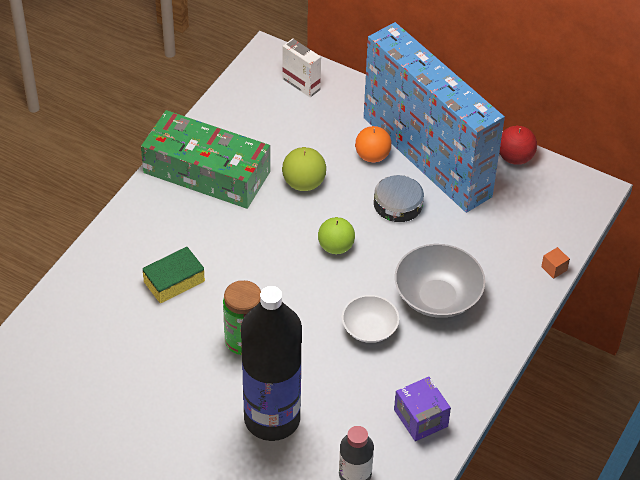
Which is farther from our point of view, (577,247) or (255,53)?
(255,53)

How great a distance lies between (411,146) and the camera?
280.3 cm

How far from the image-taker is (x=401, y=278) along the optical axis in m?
2.630

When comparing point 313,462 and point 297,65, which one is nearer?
point 313,462

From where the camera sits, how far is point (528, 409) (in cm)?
340.9

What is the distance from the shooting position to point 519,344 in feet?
8.476

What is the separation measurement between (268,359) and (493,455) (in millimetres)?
1163

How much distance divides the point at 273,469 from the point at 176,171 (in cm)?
60.0

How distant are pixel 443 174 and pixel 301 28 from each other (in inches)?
58.21

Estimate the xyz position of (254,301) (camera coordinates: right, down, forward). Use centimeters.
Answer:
(-10.1, 9.5, 247.3)

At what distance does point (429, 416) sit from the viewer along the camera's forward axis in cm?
242.8

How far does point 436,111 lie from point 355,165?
0.216 meters

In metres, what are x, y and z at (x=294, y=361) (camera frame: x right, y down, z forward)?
(-0.037, 0.176, 2.323)

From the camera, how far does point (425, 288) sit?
8.686ft

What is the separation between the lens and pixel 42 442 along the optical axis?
2.449 metres

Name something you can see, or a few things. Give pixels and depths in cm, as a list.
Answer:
- box (301, 68): 289.2 cm

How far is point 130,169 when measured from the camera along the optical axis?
3.825 metres

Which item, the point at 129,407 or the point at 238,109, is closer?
the point at 129,407
